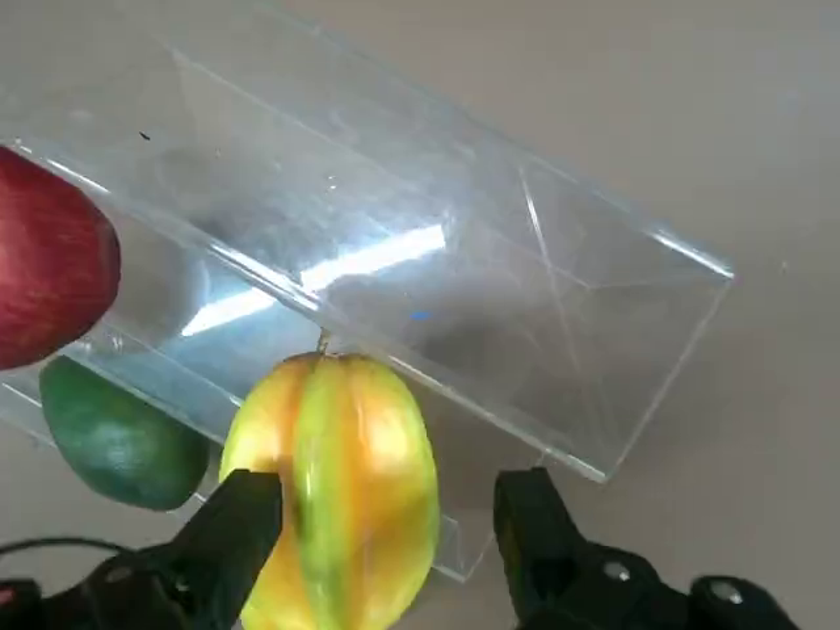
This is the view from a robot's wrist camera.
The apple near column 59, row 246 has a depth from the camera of 16 cm.
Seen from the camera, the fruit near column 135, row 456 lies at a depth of 23 cm.
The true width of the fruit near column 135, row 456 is 4 cm.
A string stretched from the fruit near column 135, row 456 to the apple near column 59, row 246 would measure 11 cm.
